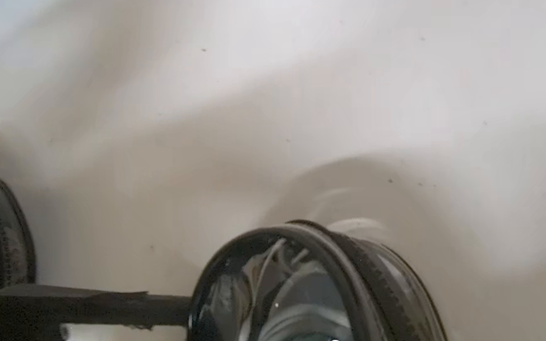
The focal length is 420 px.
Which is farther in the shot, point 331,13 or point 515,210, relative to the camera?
point 331,13

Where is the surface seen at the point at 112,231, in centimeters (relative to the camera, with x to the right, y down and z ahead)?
(-7.5, 3.0, 23.2)

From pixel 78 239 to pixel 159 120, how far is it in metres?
0.082

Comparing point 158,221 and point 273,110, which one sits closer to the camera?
point 273,110

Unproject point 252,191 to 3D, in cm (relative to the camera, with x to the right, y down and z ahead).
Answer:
(-0.6, 0.8, 17.4)

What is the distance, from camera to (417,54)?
0.138 meters

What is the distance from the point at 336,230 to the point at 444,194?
4.1 centimetres

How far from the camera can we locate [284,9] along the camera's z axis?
0.180 m

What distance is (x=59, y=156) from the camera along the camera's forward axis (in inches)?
10.89

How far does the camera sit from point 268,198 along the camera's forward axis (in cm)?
16.8

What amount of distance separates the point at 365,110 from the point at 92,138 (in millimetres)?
166

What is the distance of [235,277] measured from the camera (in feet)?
0.457

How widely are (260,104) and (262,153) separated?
0.019m

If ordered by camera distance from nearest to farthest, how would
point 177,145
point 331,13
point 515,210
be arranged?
point 515,210
point 331,13
point 177,145

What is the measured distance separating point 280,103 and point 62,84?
0.165 m

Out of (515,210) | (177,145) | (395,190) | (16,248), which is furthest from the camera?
(16,248)

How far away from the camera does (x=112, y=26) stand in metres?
0.260

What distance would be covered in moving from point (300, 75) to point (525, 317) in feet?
0.375

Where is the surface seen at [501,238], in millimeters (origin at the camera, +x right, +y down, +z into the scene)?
(66, 18, 109)

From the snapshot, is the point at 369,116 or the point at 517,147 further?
the point at 369,116

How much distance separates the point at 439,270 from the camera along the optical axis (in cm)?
11.9

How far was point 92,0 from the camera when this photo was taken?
0.278m

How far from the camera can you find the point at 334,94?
0.513 ft
